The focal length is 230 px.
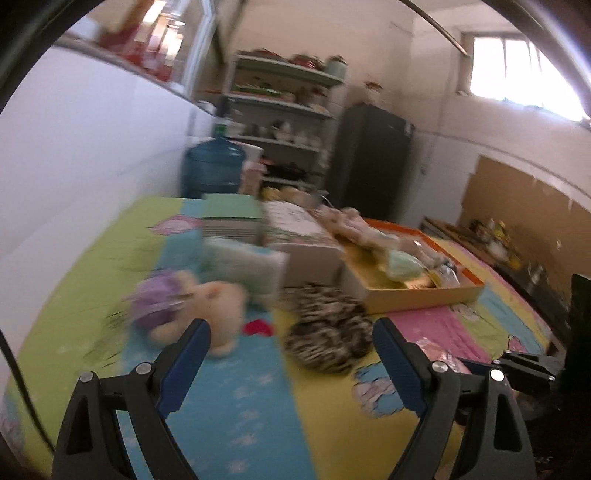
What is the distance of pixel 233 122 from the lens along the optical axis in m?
1.640

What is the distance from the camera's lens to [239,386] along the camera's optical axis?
0.136 m

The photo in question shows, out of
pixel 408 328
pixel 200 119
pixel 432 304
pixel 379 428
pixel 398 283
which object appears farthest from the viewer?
pixel 200 119

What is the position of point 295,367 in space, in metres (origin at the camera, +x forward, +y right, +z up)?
(0.160, 0.002, -0.084)

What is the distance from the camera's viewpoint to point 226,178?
34.96 inches

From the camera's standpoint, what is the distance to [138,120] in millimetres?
306

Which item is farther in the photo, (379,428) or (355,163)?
(355,163)

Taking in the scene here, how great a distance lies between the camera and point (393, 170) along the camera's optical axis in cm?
186.7

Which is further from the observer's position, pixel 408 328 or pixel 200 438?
pixel 408 328

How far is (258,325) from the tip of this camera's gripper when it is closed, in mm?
70

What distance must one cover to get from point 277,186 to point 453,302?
1.871 meters

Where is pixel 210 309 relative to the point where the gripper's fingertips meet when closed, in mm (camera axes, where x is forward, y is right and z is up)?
(16, -57, 0)

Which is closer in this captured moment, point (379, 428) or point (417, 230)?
point (379, 428)

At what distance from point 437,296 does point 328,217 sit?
8.26 inches

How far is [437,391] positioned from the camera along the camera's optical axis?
0.180 ft

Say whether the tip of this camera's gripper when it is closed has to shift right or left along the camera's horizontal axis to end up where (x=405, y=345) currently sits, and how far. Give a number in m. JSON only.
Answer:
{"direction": "right", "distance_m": 0.048}

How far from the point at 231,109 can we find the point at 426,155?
1.868 m

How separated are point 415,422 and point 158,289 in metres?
0.229

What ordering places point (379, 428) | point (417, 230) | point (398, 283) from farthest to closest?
point (417, 230), point (398, 283), point (379, 428)

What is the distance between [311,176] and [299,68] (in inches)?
41.02

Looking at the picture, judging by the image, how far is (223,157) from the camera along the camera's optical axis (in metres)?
0.833

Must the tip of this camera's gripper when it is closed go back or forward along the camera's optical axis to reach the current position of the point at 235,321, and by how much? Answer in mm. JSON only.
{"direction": "forward", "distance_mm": 21}

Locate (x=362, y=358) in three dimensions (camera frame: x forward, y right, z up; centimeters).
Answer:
(17.6, 5.9, -8.6)

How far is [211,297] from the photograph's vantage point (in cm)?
14.9

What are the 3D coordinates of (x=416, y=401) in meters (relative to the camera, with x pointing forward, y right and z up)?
(0.060, 0.044, -0.051)

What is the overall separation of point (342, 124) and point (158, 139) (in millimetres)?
1990

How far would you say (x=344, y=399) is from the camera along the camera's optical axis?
0.141 metres
